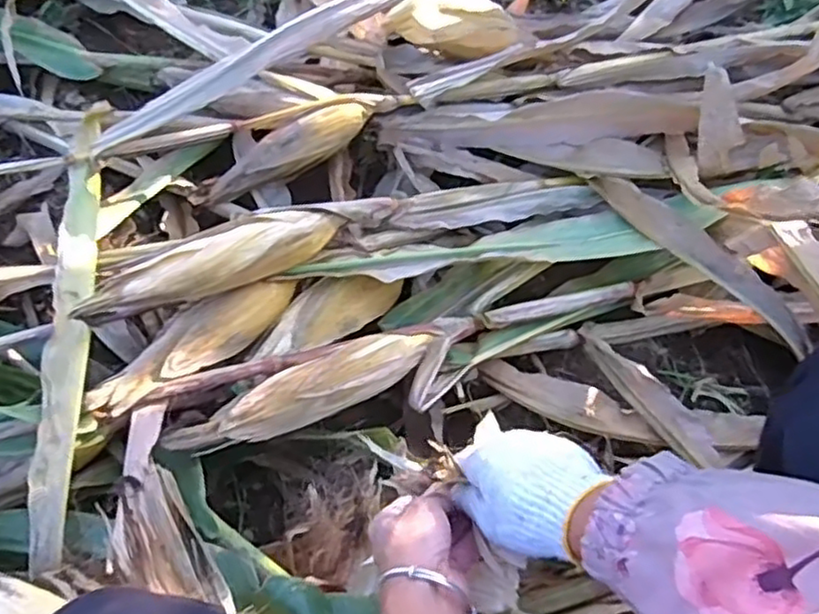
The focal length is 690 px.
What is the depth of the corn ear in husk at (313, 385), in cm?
67.6
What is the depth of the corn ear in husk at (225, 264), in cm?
72.3
